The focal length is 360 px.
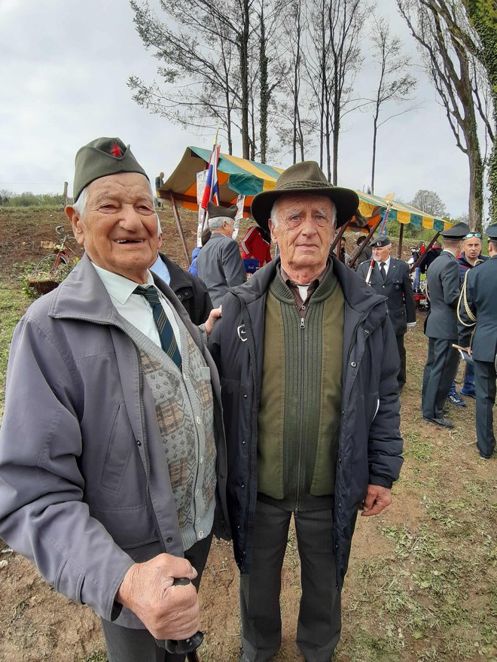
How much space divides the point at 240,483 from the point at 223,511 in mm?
137

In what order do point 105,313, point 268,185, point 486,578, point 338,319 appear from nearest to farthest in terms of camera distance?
point 105,313 < point 338,319 < point 486,578 < point 268,185

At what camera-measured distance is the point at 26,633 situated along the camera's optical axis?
2072 mm

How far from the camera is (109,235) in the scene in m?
1.21

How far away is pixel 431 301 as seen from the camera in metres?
4.80

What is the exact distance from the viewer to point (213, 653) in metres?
2.06

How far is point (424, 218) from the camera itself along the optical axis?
933cm

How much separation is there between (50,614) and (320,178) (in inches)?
115

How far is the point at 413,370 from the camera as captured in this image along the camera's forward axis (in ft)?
22.9

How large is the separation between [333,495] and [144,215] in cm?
148

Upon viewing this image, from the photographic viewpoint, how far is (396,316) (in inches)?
221

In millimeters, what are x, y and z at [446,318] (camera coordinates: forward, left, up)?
(4598, -2500, 157)

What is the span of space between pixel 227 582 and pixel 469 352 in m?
3.36

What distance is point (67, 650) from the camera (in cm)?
200

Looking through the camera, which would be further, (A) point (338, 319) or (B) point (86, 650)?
(B) point (86, 650)

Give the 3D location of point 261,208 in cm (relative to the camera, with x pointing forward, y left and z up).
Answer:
(188, -7, 64)

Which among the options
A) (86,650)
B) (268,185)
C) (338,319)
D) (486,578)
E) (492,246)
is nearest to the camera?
(338,319)

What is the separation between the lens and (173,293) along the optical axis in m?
1.54

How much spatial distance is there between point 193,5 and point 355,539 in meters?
20.3

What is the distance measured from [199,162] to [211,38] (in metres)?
14.5

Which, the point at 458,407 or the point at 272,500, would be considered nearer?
the point at 272,500

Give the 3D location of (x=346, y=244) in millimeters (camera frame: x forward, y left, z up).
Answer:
(18453, -4988, 4414)

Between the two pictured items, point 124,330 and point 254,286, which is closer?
point 124,330
